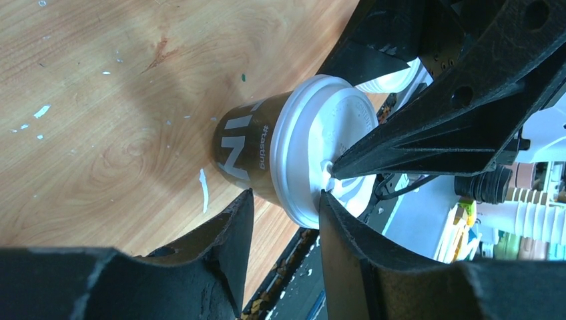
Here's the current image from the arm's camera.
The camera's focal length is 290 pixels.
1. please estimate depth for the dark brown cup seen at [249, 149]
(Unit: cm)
16.6
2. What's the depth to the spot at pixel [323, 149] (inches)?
5.8
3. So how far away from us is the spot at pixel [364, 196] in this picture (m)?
0.177
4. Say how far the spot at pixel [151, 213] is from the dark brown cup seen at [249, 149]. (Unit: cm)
8.5
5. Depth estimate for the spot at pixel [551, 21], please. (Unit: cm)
7.9
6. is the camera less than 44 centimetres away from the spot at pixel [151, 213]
yes
